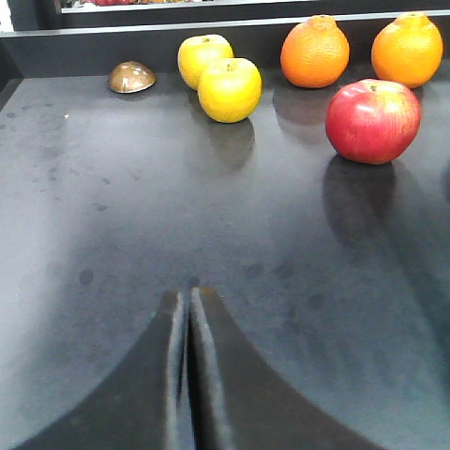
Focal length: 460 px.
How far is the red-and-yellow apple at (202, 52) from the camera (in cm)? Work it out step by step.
Physical size ~ 8.1 cm
Endpoints: (180, 73), (221, 37)
Size in pixels = sqrt((221 - 180)**2 + (73 - 37)**2) = 55 px
Depth = focal length * physical size / size in pixels = 460 * 8.1 / 55 = 67.7 cm
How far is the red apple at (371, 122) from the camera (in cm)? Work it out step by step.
Physical size ~ 8.9 cm
Endpoints: (366, 162), (378, 79)
Size in pixels = sqrt((378 - 366)**2 + (162 - 79)**2) = 84 px
Depth = focal length * physical size / size in pixels = 460 * 8.9 / 84 = 48.7 cm
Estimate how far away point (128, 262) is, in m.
0.42
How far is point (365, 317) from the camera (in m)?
0.36
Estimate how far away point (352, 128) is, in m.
0.49
